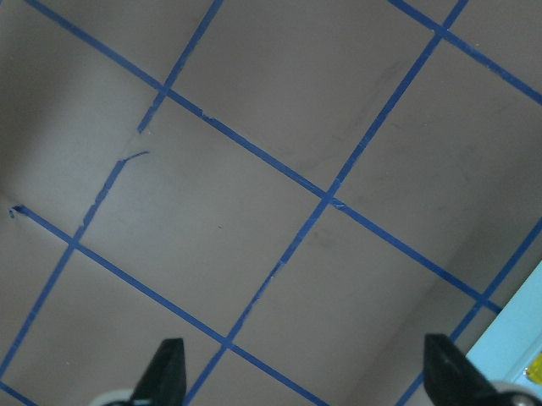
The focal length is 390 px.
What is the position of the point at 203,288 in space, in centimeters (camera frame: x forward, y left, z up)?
(53.1, 9.3, -11.5)

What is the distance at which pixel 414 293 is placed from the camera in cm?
50.9

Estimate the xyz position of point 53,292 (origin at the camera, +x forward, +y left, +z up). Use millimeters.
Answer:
(548, 305, -125)

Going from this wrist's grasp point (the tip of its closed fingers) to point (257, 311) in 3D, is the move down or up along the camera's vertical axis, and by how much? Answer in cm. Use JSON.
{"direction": "down", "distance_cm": 8.9}

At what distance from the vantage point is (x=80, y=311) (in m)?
0.549

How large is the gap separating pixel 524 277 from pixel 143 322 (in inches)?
19.85

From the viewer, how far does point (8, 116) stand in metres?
0.521

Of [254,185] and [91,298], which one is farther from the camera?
[91,298]

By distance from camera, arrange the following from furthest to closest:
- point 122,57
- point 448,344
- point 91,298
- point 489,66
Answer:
point 91,298 → point 122,57 → point 489,66 → point 448,344

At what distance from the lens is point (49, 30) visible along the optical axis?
0.502 metres

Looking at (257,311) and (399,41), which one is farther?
(257,311)

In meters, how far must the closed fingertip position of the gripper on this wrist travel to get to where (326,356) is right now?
0.403

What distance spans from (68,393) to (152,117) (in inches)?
16.42

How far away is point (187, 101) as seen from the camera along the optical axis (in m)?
0.500

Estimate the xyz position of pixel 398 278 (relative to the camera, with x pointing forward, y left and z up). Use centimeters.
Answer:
(50.9, -16.2, -9.8)

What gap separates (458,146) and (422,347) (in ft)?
0.864

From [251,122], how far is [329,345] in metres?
0.313

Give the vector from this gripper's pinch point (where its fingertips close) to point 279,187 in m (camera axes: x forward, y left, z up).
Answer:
(0.345, 0.004, 0.078)

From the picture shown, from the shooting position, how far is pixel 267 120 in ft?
1.626

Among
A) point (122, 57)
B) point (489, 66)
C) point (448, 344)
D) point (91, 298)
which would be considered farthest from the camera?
point (91, 298)

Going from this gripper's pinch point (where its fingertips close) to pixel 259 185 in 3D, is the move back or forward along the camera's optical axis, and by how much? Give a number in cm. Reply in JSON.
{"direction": "forward", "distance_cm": 34.7}

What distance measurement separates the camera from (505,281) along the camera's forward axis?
498mm

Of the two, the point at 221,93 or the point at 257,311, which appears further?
the point at 257,311

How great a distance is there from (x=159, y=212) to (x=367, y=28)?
0.349 metres

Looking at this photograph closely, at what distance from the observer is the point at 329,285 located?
20.35 inches

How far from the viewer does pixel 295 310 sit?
0.525 metres

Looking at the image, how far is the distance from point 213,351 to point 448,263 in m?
0.332
